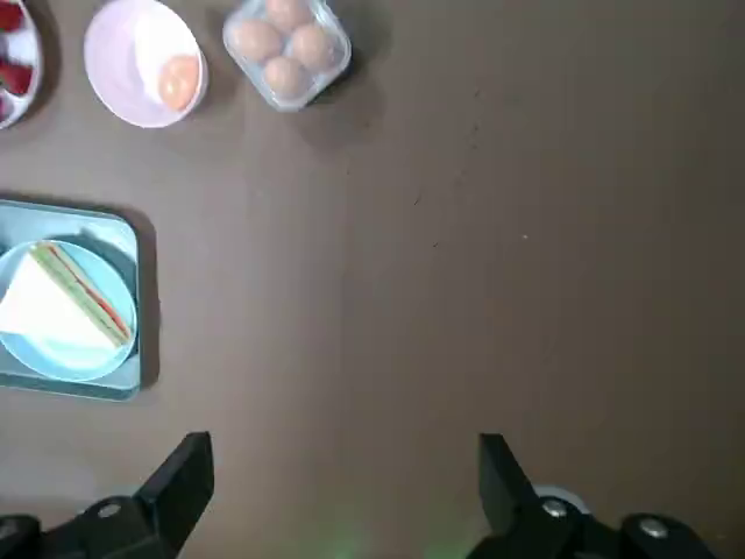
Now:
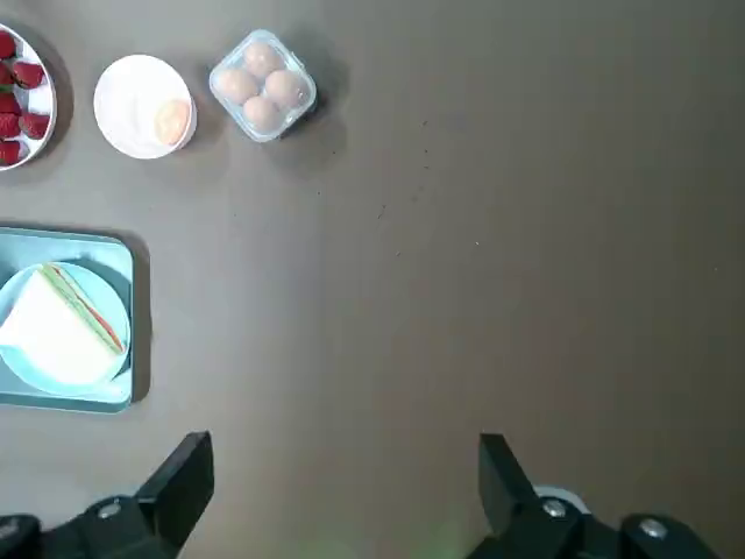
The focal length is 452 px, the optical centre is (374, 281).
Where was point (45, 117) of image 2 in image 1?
[29, 69]
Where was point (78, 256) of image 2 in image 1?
[77, 233]
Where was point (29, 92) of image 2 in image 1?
[8, 38]
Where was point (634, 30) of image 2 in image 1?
out of view
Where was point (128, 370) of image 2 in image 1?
[136, 357]
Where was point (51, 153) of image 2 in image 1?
[36, 115]
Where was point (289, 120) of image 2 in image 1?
[317, 86]
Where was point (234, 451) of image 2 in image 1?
[248, 442]
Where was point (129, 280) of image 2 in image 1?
[134, 260]
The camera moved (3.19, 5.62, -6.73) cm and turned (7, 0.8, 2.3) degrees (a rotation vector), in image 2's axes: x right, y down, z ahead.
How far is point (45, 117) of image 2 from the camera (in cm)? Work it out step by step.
Same point in image 1: (29, 69)
Lens distortion: small
Corrected for the turn = (29, 69) rotated by (-7, -0.8, -2.3) degrees = (28, 145)
Parallax in y = 145 - 117 = 28 px
Pixels from centre = 145 - 281 = -136 px
Depth = (focal length × move down - pixels from centre × move ahead) / parallax = (452 × 5.62 - (-136) × (-6.73)) / 28 = (2540.24 - 915.28) / 28 = 1624.96 / 28 = 58.0 cm
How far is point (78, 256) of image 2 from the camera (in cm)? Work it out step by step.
Same point in image 1: (77, 233)
Lens distortion: small
Corrected for the turn = (77, 233) rotated by (-7, -0.8, -2.3) degrees = (68, 300)
Parallax in y = 300 - 256 = 44 px
Pixels from centre = 300 - 281 = 19 px
Depth = (focal length × move down - pixels from centre × move ahead) / parallax = (452 × 5.62 - 19 × (-6.73)) / 44 = (2540.24 - (-127.87)) / 44 = 2668.11 / 44 = 60.6 cm
